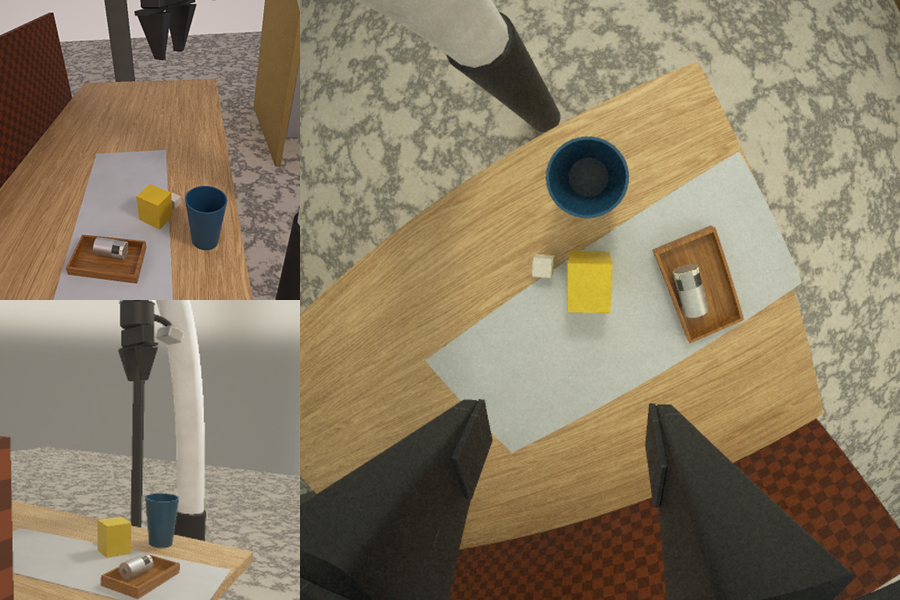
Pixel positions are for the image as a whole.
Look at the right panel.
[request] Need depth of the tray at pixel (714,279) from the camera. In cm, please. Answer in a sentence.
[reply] The tray at pixel (714,279) sits 47 cm from the camera.
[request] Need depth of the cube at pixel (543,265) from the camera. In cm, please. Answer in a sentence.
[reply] The cube at pixel (543,265) sits 44 cm from the camera.
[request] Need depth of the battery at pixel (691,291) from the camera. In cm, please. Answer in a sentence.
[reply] The battery at pixel (691,291) sits 44 cm from the camera.
